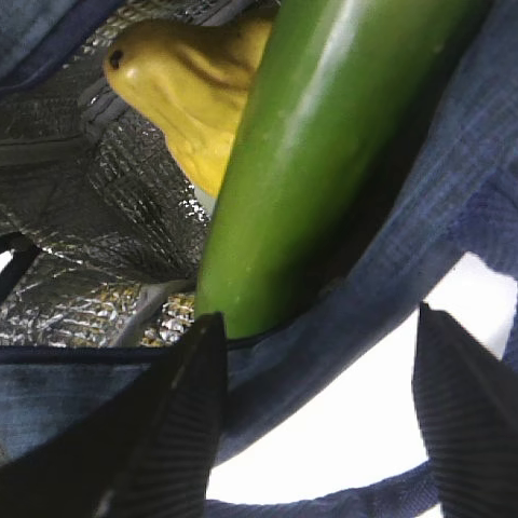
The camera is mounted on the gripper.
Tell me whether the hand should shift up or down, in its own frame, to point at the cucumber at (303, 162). up
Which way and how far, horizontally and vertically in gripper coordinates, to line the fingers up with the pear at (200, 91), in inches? left 1.3 inches, then up 1.9 inches
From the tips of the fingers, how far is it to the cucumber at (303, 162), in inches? 1.8 inches
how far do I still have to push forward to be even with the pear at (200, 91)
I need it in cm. 5.9 centimeters
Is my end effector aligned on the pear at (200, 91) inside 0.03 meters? no
